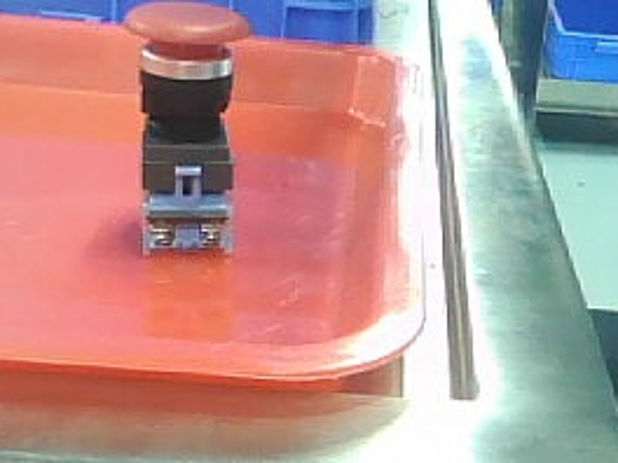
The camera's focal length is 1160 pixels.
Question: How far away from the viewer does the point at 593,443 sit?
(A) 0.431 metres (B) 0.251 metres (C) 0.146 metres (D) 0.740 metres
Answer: (B) 0.251 metres

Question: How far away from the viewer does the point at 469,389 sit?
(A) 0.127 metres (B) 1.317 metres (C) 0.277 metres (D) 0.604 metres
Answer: (C) 0.277 metres

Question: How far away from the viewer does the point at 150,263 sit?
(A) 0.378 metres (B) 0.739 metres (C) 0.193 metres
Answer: (A) 0.378 metres

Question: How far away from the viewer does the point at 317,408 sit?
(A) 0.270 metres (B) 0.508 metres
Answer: (A) 0.270 metres

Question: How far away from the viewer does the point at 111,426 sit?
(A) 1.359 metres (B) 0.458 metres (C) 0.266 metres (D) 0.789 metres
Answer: (C) 0.266 metres

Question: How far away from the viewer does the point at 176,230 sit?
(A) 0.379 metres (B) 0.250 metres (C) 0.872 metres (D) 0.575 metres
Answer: (A) 0.379 metres

